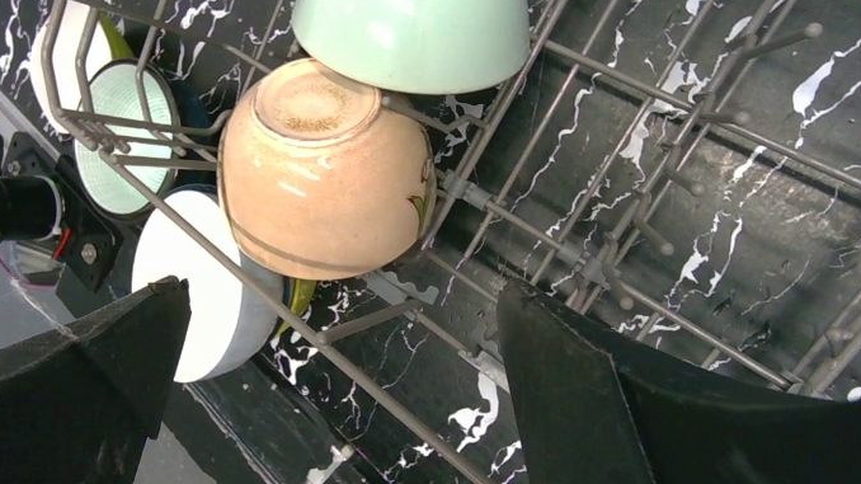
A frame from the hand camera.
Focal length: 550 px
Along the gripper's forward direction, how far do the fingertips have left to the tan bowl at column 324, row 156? 9 centimetres
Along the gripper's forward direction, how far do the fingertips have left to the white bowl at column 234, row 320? 7 centimetres
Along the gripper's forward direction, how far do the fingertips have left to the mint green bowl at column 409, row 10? 13 centimetres
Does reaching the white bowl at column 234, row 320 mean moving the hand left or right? left
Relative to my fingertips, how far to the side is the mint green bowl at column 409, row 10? right: 3 centimetres
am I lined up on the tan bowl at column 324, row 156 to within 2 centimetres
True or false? false
